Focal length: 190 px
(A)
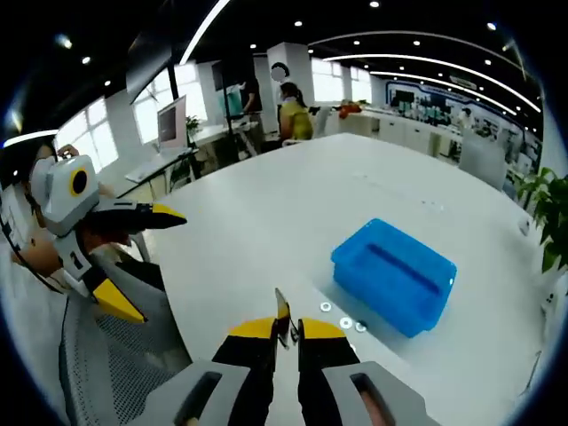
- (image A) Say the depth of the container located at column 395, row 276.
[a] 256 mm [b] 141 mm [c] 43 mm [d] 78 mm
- [a] 256 mm
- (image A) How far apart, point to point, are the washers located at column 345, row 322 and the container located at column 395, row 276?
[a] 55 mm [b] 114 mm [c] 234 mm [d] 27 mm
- [b] 114 mm
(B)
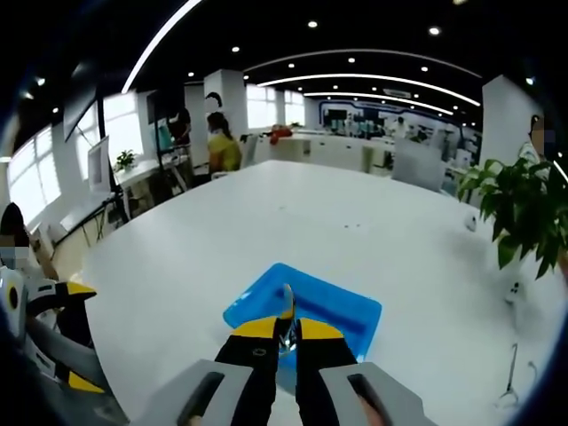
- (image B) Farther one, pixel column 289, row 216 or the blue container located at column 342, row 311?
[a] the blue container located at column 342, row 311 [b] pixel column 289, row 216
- [b] pixel column 289, row 216
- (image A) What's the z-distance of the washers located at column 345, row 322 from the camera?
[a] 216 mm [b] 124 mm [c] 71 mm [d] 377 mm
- [a] 216 mm
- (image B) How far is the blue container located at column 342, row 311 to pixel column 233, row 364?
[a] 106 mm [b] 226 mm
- [b] 226 mm
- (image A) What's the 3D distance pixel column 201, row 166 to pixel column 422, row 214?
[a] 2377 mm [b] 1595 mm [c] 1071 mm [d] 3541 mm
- [a] 2377 mm
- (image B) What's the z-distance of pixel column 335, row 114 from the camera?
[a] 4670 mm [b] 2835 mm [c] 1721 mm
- [a] 4670 mm
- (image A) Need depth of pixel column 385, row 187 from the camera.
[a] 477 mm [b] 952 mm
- [a] 477 mm
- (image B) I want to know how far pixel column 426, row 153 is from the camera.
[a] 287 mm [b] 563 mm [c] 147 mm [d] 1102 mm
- [d] 1102 mm
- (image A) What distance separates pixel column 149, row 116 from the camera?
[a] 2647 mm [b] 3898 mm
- [a] 2647 mm
